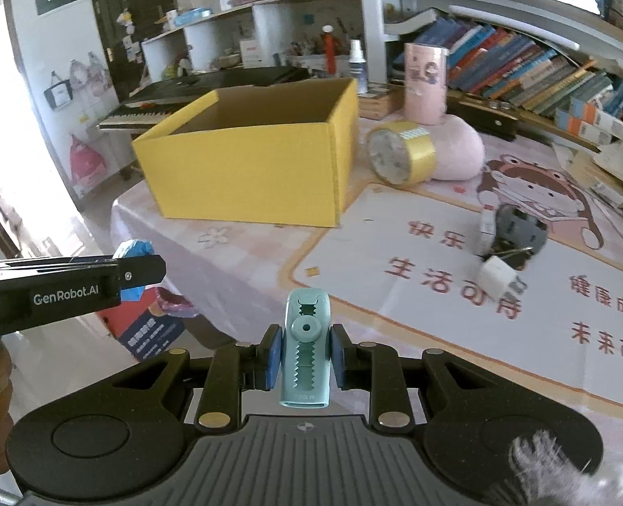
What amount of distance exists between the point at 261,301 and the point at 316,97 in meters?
0.33

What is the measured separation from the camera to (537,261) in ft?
0.89

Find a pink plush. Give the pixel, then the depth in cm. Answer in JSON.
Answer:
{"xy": [458, 151], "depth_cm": 34.6}

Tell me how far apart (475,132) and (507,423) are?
1.323 feet

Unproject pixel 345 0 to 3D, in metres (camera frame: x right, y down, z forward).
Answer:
(0.122, -0.870, 0.778)

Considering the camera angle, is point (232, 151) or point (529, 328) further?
point (232, 151)

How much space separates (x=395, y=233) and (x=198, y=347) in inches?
41.39

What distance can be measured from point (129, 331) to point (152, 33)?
67.64 inches

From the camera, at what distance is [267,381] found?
0.311 ft

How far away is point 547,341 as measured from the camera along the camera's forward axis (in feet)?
0.67

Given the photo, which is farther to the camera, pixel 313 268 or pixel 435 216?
pixel 435 216

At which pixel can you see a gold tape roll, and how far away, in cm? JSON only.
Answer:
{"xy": [401, 153], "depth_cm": 34.6}

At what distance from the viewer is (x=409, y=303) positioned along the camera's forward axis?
0.839ft

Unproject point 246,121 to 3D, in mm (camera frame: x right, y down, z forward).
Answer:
(-112, -230, 489)

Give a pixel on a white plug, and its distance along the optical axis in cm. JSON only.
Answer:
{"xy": [497, 277], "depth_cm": 23.3}

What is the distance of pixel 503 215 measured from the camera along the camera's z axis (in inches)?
10.67

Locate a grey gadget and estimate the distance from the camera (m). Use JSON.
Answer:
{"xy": [517, 228], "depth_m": 0.263}

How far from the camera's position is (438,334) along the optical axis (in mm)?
230

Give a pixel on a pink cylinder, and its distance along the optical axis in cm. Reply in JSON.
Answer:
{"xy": [425, 83], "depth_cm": 49.6}

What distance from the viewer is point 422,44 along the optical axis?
466 mm

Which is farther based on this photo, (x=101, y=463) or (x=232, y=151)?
(x=232, y=151)

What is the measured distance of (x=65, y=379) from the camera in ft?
3.38
